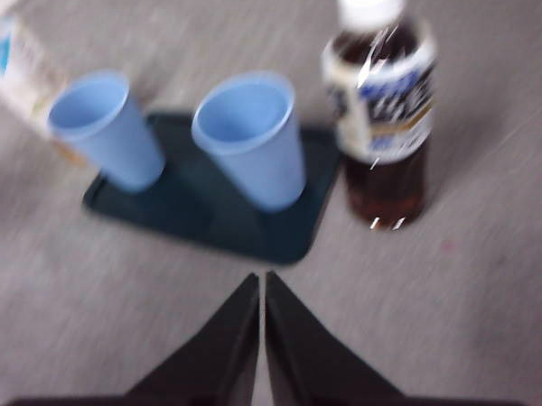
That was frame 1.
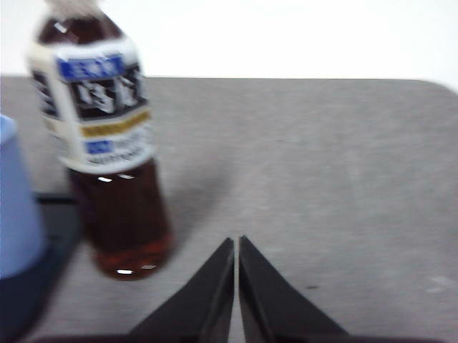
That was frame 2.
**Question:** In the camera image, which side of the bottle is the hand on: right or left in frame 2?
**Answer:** right

